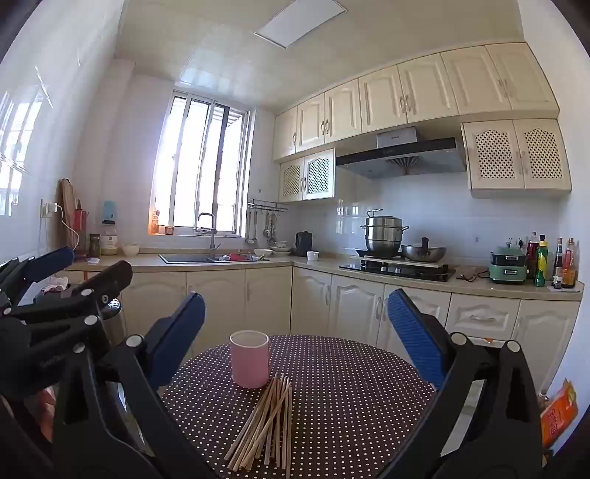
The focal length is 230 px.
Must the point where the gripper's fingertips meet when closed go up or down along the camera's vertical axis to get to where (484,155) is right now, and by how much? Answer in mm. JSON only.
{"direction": "up", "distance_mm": 483}

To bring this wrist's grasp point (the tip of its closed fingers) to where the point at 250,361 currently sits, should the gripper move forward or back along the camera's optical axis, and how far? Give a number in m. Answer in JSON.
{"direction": "forward", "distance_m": 0.271}

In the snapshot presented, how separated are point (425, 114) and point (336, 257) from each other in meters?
1.457

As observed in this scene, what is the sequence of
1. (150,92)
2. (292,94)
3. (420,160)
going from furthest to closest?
(292,94) > (150,92) > (420,160)

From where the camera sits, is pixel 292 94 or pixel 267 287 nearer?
pixel 267 287

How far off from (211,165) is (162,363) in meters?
2.285

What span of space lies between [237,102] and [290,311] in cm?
219.3

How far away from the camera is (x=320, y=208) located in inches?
94.16

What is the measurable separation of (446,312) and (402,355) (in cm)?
37.5

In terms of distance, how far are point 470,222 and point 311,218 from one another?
1.616 metres

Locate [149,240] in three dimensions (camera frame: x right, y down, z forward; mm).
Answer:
(-1192, 90, 1581)

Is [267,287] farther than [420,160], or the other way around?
[267,287]

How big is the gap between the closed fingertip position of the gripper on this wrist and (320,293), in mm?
1526

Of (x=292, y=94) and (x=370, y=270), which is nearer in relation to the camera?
(x=370, y=270)

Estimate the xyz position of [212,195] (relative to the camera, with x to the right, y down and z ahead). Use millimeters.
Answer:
(-818, -328, 2102)

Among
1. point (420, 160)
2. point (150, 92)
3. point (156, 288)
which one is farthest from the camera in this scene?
point (150, 92)

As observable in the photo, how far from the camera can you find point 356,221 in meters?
2.062

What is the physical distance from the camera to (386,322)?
1.200 metres

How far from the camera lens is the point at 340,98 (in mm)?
1701

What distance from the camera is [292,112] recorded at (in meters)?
2.188

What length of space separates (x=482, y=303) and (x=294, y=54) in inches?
80.79

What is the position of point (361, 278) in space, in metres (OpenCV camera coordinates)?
(0.402, 0.298, 1.358)

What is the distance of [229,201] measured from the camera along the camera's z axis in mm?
2237

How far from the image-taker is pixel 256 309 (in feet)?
5.213

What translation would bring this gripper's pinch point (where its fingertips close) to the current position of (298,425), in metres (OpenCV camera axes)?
(0.003, 0.305, 0.161)

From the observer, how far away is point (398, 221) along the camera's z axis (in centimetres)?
149.3

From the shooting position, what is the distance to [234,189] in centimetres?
227.7
